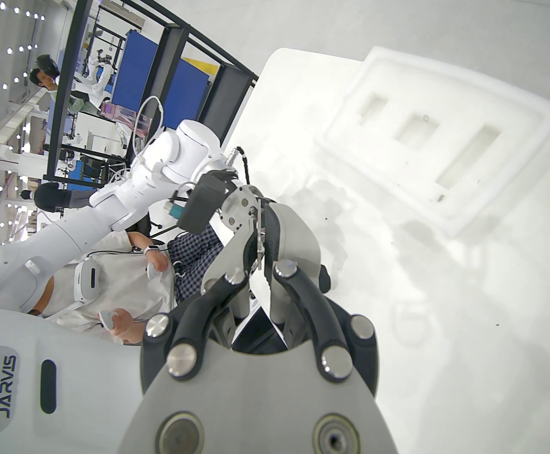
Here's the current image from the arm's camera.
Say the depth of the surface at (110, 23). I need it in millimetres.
3230mm, roughly.

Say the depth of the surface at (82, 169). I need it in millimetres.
3700mm, roughly.

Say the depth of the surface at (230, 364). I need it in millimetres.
57mm, roughly.

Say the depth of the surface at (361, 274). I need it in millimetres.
386mm, roughly.

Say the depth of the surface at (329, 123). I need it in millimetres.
423mm, roughly.

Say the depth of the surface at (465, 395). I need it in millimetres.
261mm, roughly.

